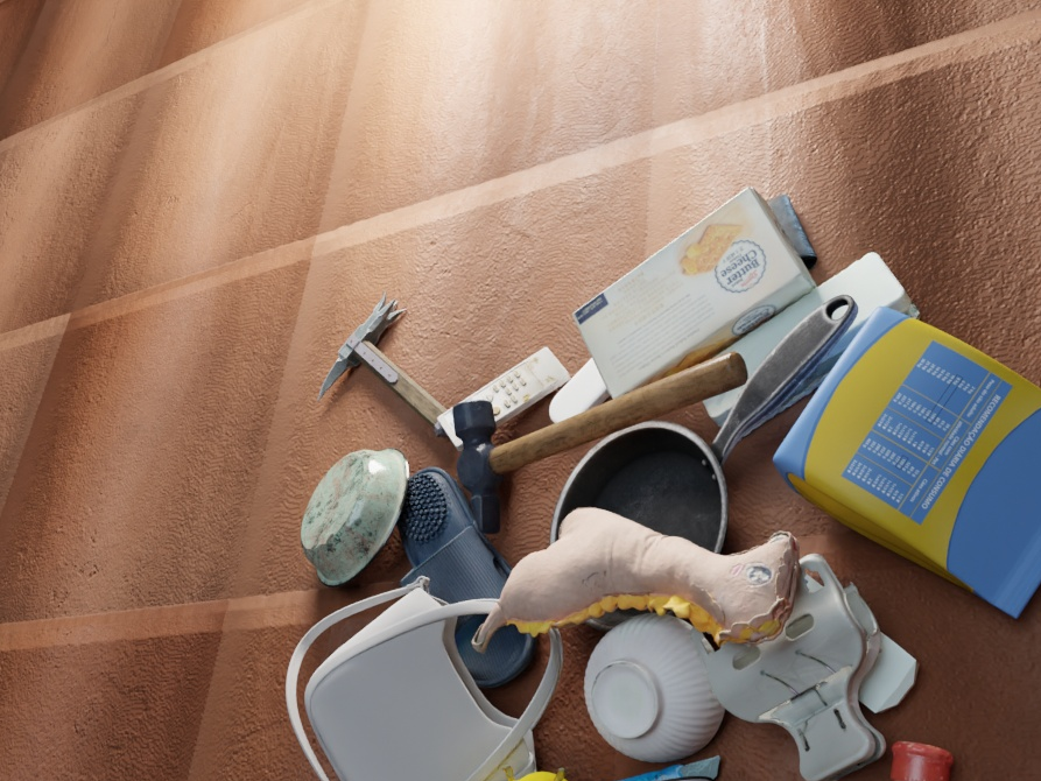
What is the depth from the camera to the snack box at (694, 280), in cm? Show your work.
Opposite edges: (593, 363), (785, 235)
Actual span parallel to the image plane ≈ 21.2 cm
Span in the image = √((785 − 593)² + (363 − 235)²) = 231 px
Focal length ≈ 1070 px
Distance = focal length × actual span ÷ span in the image = 1070 × 21.2 ÷ 231 = 98.2 cm
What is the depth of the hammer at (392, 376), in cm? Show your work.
Opposite edges: (318, 393), (452, 434)
Actual span parallel to the image plane ≈ 15.3 cm
Span in the image = √((452 − 318)² + (434 − 393)²) = 140 px
Distance = focal length × actual span ÷ span in the image = 1070 × 15.3 ÷ 140 = 116.9 cm
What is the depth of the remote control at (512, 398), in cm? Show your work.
Opposite edges: (446, 435), (560, 361)
Actual span parallel to the image plane ≈ 13.9 cm
Span in the image = √((560 − 446)² + (435 − 361)²) = 136 px
Distance = focal length × actual span ÷ span in the image = 1070 × 13.9 ÷ 136 = 109.4 cm
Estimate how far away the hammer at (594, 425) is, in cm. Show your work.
Opposite edges: (474, 514), (739, 356)
Actual span parallel to the image plane ≈ 27.4 cm
Span in the image = √((739 − 474)² + (514 − 356)²) = 309 px
Distance = focal length × actual span ÷ span in the image = 1070 × 27.4 ÷ 309 = 94.9 cm
